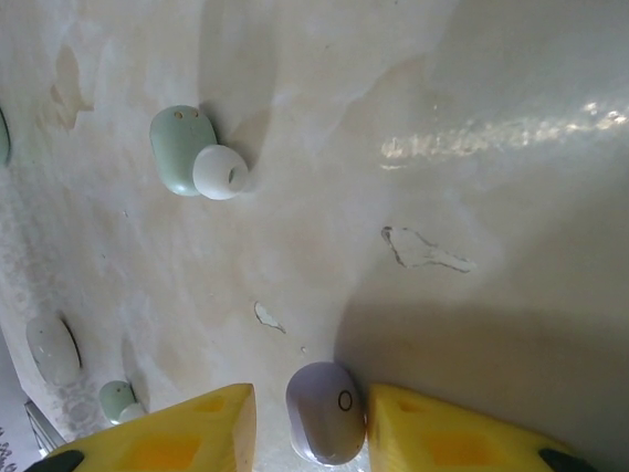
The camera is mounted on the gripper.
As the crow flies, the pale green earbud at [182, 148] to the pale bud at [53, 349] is 24 cm.
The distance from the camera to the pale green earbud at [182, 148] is 10 cm.
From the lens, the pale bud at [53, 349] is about 27 cm away.
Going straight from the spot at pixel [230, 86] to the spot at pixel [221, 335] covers 7 cm.
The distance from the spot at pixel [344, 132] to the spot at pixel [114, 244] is 14 cm.
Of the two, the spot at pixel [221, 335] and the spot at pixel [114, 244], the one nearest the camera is the spot at pixel [221, 335].
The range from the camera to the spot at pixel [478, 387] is 7 cm.
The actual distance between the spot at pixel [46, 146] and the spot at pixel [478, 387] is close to 22 cm.
